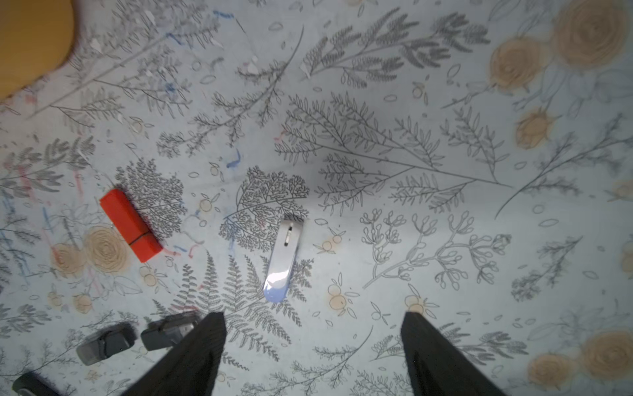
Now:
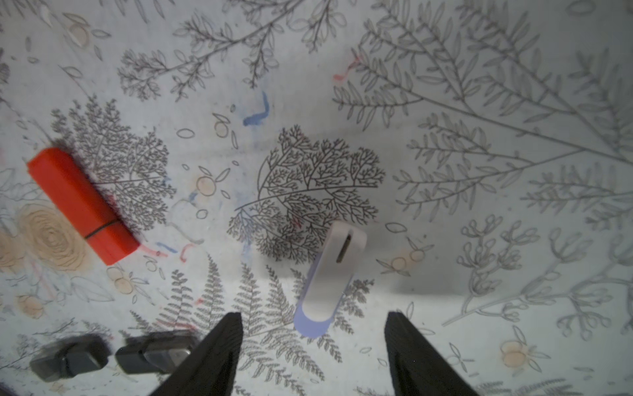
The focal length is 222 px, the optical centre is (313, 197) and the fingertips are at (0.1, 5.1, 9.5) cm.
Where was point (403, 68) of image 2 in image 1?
[309, 132]
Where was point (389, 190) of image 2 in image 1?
[313, 199]
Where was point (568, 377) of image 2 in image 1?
[455, 321]
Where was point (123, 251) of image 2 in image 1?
[152, 252]
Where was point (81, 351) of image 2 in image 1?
[117, 333]
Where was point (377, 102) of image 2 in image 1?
[298, 150]
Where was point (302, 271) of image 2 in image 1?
[267, 256]
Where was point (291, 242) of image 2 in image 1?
[259, 237]
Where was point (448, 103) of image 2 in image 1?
[336, 147]
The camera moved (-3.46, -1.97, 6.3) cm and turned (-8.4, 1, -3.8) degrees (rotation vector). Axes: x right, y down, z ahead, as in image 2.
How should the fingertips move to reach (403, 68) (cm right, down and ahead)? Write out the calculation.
In image 1: (309, 132)
Lens distortion: small
Corrected for the turn = (309, 132) rotated by (8.4, -1, 3.8) degrees = (310, 95)
Shift in x = 310 - 403 = -93 px
Pixels from centre = 310 - 313 = -3 px
Depth = (focal length · move right - pixels from centre · move ahead) / shift = (222 · (-3.46) - (-3) · 6.3) / (-93) = (-768.12 - (-18.9)) / (-93) = -749.22 / (-93) = 8.1 cm
Right of the camera ≈ 3.3 cm
Down from the camera ≈ -4.4 cm
Offset = (right, down, depth) - fingertips = (3.3, -4.4, 8.1) - (0.1, 5.1, 9.5) = (3.2, -9.5, -1.4) cm
If I closed now, would that point be between the fingertips? no
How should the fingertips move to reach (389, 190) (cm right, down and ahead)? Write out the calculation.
In image 1: (313, 199)
Lens distortion: small
Corrected for the turn = (313, 199) rotated by (8.4, -1, 3.8) degrees = (310, 166)
Shift in x = 310 - 389 = -79 px
Pixels from centre = 310 - 313 = -3 px
Depth = (focal length · move right - pixels from centre · move ahead) / shift = (222 · (-3.46) - (-3) · 6.3) / (-79) = (-768.12 - (-18.9)) / (-79) = -749.22 / (-79) = 9.5 cm
Right of the camera = (x - centre x) · depth / focal length = (389 - 313) · 9.5 / 222 = 3.3 cm
Down from the camera = (y - centre y) · depth / focal length = (190 - 197) · 9.5 / 222 = -0.3 cm
Offset = (right, down, depth) - fingertips = (3.3, -0.3, 9.5) - (0.1, 5.1, 9.5) = (3.2, -5.4, 0.0) cm
If I closed now, would that point be between the fingertips? no
